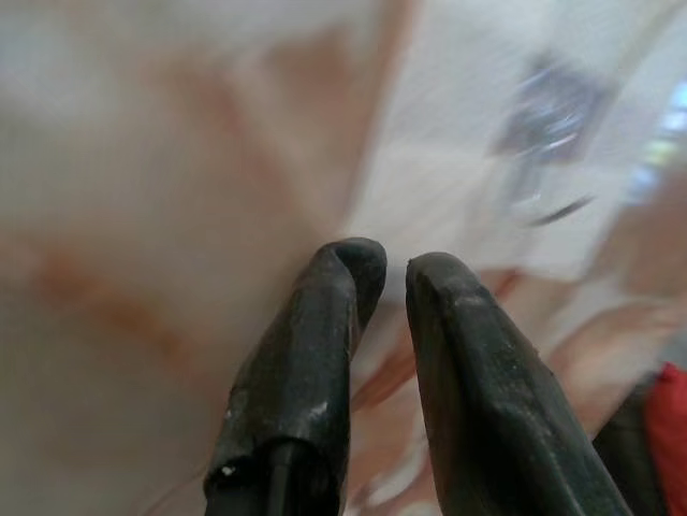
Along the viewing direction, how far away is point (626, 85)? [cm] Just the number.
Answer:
11.5
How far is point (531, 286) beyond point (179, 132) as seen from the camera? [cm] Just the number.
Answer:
6.7
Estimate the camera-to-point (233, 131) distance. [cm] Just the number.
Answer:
8.1
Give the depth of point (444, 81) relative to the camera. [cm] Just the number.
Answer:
9.3
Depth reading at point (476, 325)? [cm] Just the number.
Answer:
6.5
